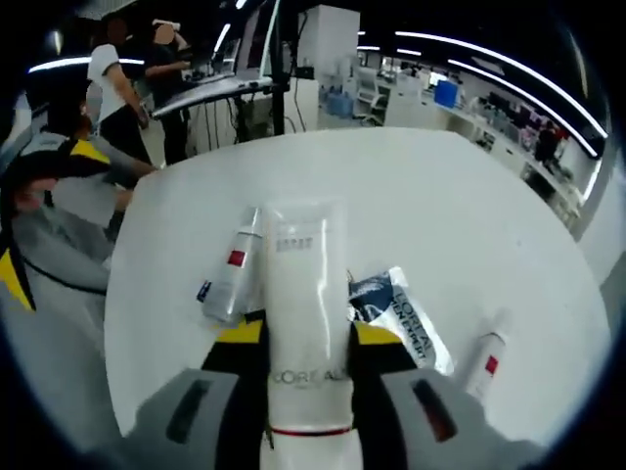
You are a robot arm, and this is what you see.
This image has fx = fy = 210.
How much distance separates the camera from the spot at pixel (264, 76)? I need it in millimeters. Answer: About 342 millimeters
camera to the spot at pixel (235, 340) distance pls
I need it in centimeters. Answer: About 8.0 centimeters
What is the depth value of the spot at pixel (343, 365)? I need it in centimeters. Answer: About 8.6 centimeters
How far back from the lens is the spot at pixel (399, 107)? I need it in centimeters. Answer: About 215.0 centimeters
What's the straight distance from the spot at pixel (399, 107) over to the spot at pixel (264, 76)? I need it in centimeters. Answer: About 257.7 centimeters
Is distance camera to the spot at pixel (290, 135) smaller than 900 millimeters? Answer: Yep
